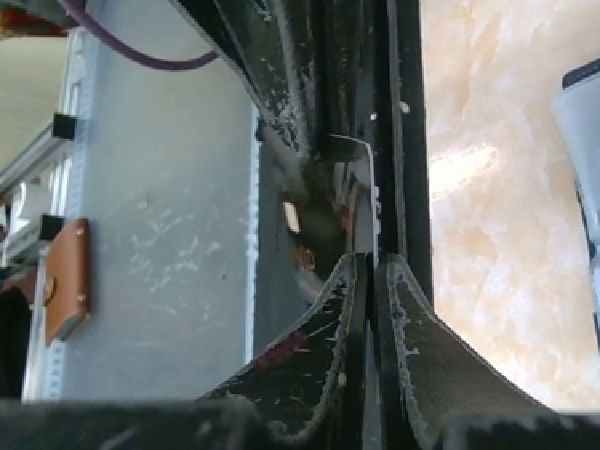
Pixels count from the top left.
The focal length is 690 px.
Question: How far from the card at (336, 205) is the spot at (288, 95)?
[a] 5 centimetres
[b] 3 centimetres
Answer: [b]

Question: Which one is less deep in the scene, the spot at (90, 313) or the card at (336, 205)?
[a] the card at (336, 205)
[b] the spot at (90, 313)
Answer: [a]

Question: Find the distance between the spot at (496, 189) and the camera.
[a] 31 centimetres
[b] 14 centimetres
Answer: [a]

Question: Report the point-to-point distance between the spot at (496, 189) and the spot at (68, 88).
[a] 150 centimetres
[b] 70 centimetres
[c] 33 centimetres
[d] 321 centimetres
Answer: [b]

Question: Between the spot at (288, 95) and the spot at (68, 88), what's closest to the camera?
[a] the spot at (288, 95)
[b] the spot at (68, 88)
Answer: [a]

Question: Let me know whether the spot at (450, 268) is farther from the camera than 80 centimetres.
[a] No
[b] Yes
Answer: [a]

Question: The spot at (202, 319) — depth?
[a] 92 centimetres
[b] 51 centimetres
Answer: [b]

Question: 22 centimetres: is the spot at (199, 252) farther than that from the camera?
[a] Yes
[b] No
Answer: [a]

